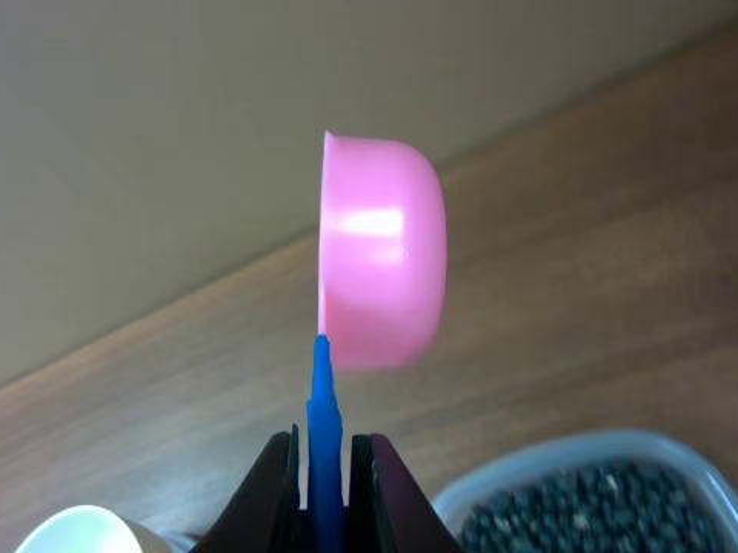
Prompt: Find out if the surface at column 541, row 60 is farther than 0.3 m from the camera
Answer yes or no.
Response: yes

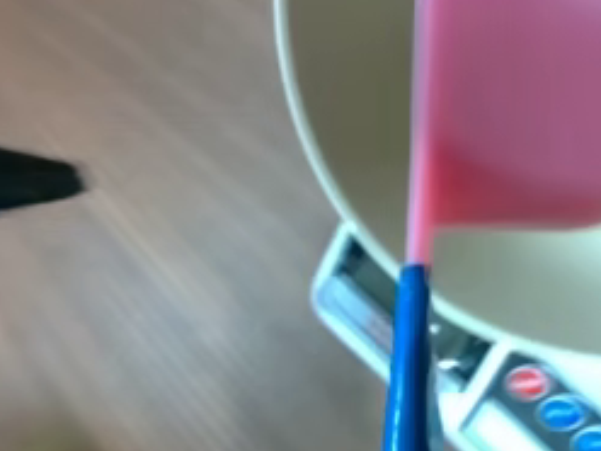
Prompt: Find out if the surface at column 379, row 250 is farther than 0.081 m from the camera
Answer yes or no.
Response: yes

